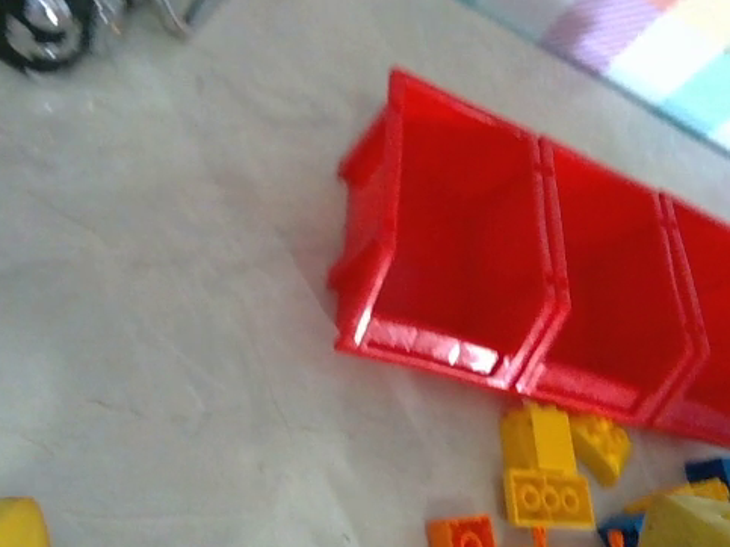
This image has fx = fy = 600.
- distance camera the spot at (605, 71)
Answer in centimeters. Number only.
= 70.3
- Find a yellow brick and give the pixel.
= (546, 461)
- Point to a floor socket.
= Not in this picture.
